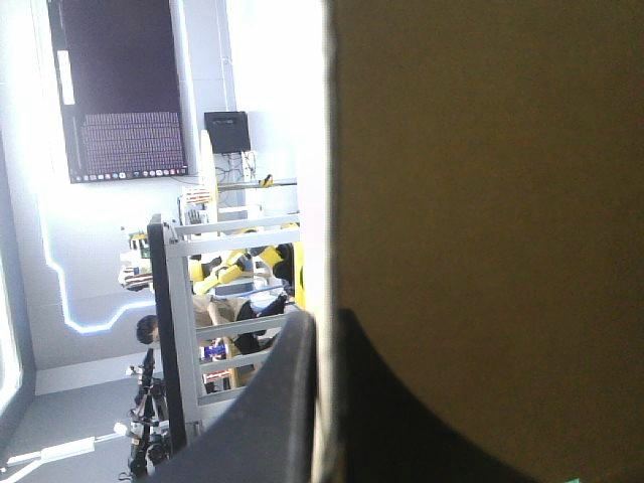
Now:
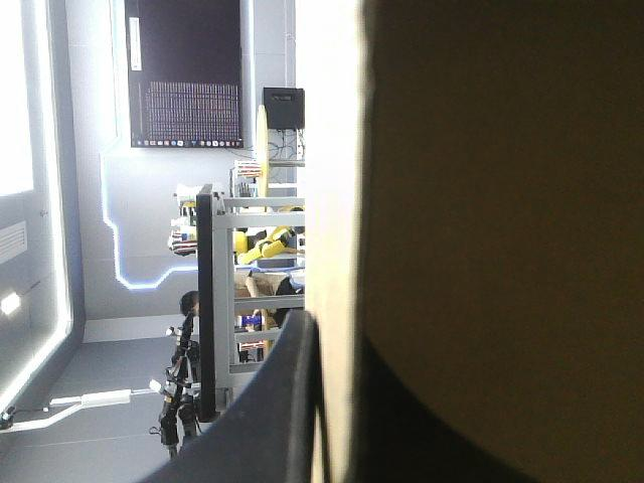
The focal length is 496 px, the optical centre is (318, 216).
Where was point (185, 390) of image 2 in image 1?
[153, 430]
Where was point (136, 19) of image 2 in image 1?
[65, 52]
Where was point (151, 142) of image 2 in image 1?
[91, 176]
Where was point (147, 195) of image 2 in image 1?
[92, 232]
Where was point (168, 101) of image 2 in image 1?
[106, 133]
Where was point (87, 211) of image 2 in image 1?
[27, 255]
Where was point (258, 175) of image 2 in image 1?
[207, 201]
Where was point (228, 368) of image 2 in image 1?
[197, 401]
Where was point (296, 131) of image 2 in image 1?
[241, 154]
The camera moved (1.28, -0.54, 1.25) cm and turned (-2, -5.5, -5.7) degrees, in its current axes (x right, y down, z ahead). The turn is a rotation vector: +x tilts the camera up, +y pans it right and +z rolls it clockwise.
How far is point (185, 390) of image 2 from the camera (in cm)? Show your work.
Same point in image 1: (153, 430)
Lens distortion: small
Corrected for the turn = (153, 430) rotated by (2, 5.5, 5.7) degrees = (188, 390)
Disparity in x = 188 − 185 = 3 px, too small to triangulate
Estimated depth ≈ 315.6 cm
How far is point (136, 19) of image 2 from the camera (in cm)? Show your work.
Same point in image 1: (65, 52)
Lens distortion: small
Corrected for the turn = (65, 52) rotated by (2, 5.5, 5.7) degrees = (137, 18)
Disparity in x = 137 − 136 = 1 px, too small to triangulate
Estimated depth ≈ 565.0 cm
